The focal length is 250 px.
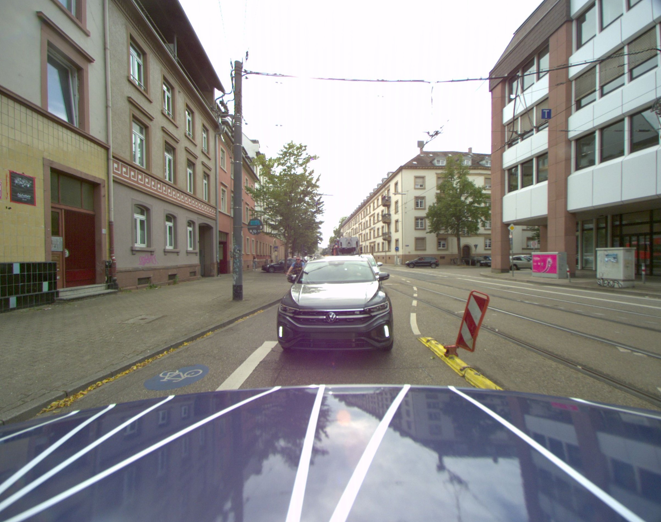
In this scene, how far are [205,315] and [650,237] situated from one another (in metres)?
22.5

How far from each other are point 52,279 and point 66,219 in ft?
6.29

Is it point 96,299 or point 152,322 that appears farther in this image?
point 96,299

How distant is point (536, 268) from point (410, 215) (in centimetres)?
2429

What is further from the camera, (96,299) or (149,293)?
(149,293)

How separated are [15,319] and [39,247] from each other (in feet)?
6.18

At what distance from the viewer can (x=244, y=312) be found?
7403mm

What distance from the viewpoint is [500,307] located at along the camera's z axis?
7929mm

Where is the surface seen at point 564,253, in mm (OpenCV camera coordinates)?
(13393, -447, 14852)

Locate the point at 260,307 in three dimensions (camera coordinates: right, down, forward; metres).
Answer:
(-2.33, 1.52, 8.19)

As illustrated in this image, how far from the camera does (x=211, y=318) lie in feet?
21.5

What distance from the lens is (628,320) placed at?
21.2ft

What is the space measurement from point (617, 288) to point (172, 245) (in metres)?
20.3

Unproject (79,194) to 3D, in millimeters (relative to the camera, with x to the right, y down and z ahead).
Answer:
(-7942, -2086, 7686)

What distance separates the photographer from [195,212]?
14.9 meters

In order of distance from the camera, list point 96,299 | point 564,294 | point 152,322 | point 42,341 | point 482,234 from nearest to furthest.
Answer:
point 42,341, point 152,322, point 96,299, point 564,294, point 482,234

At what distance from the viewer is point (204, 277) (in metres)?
18.0

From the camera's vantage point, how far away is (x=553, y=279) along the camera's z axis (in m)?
14.8

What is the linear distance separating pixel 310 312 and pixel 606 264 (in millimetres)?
14269

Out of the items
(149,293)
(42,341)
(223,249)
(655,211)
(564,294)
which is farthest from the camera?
(223,249)

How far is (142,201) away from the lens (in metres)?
10.3

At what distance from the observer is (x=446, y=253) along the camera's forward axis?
39.6 m

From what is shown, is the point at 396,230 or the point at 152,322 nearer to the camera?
the point at 152,322
